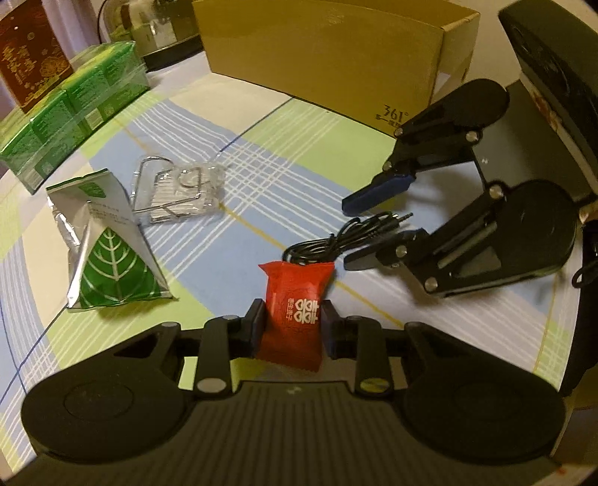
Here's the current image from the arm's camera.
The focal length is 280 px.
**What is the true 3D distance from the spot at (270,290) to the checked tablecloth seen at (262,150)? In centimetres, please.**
15.9 cm

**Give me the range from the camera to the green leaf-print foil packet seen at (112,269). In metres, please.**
0.172 m

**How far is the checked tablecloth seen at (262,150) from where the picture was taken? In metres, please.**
0.265 m

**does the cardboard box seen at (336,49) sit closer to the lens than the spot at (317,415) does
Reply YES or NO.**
NO

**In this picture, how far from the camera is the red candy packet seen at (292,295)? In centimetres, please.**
15.4 cm

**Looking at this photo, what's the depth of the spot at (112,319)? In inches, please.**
7.3 in

